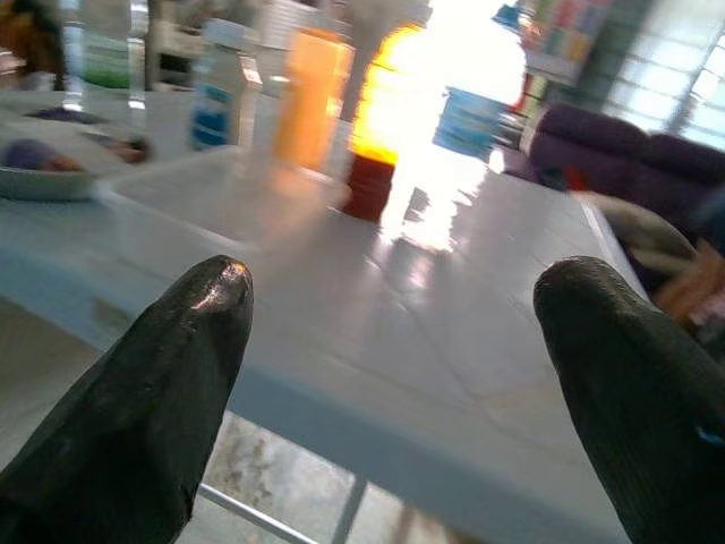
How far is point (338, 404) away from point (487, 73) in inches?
11.65

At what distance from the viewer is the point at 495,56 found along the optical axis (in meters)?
0.378

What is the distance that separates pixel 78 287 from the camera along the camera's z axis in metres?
0.260

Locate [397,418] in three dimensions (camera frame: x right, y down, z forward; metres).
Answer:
(0.018, 0.077, 0.235)

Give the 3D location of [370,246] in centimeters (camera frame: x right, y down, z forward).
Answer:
(0.8, -1.9, 41.4)

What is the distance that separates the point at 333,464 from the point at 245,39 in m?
0.375

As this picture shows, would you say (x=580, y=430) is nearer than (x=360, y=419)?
Yes

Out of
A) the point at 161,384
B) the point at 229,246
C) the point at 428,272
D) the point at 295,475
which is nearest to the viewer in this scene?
the point at 161,384

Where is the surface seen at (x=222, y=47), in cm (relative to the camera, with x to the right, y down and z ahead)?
(-13.0, -20.6, 43.1)

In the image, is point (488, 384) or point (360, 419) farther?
point (488, 384)

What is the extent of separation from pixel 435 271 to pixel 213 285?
33.2 cm

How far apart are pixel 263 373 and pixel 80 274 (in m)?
0.126

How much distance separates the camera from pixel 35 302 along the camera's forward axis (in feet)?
0.877

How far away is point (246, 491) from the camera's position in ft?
3.180

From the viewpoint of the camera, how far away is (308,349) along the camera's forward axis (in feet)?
0.864

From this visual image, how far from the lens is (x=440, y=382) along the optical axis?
0.269m

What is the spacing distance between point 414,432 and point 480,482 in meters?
0.038

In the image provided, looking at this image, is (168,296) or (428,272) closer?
(168,296)

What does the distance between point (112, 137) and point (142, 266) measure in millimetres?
160

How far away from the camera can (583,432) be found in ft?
0.271

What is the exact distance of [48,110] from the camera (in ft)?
1.326

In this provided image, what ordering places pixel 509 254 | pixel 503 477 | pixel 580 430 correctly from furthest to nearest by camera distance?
pixel 509 254 > pixel 503 477 > pixel 580 430

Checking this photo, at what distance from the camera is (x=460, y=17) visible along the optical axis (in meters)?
0.386
